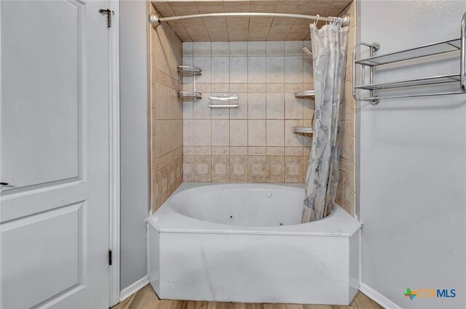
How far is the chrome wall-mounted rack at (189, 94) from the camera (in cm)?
256.4
